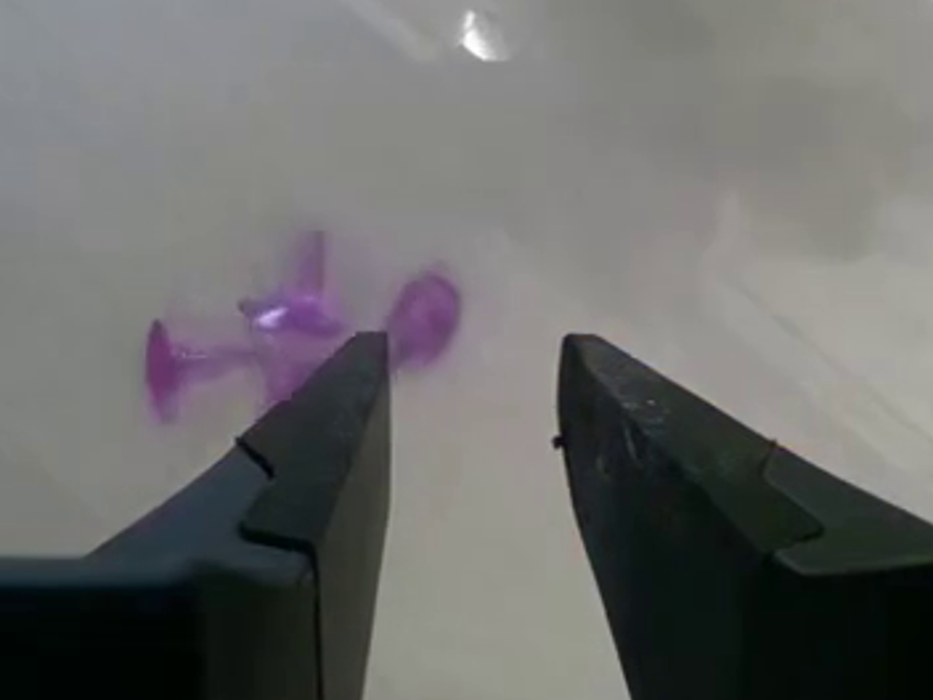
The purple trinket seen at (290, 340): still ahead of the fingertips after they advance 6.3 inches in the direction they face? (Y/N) N
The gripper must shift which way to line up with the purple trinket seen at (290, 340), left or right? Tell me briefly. Pretty sure it's left.
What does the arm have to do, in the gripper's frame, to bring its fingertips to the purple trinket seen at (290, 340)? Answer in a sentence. Move 1.5 inches to the left, 1.4 inches down and 3.1 inches forward.
